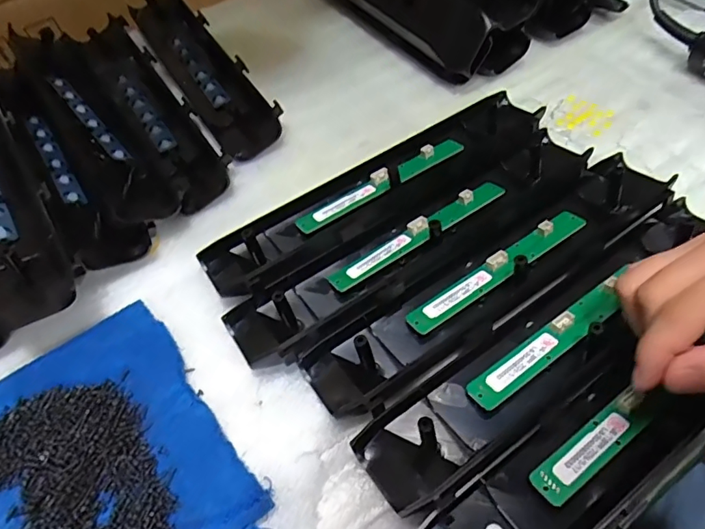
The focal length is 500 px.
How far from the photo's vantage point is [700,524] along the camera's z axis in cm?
38.5

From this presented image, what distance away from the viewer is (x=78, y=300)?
339 millimetres

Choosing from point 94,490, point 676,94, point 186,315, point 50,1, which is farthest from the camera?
point 50,1

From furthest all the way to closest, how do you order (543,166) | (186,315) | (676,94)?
(676,94), (543,166), (186,315)

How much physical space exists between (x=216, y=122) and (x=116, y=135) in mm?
78

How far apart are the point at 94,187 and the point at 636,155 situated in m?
0.40

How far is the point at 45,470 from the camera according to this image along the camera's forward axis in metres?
0.27

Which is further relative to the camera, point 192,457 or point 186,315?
point 186,315

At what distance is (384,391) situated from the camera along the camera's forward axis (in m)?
0.27

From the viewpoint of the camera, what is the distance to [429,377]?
274 mm

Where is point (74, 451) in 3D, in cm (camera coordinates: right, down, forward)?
(-14.6, 9.9, 26.9)

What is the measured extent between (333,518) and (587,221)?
0.24 metres

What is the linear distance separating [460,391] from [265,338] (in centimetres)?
11.8

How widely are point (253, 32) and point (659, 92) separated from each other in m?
0.36

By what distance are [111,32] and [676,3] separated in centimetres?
54.4

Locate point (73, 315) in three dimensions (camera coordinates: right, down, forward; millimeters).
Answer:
(-182, 34, 334)

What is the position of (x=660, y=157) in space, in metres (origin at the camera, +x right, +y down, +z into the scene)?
(0.230, -0.079, 0.363)

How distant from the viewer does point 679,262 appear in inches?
9.22

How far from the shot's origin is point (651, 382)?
0.721 ft

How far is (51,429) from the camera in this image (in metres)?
0.28

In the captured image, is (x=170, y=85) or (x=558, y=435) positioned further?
(x=170, y=85)

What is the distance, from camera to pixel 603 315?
11.29 inches

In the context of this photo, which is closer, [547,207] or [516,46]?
[547,207]
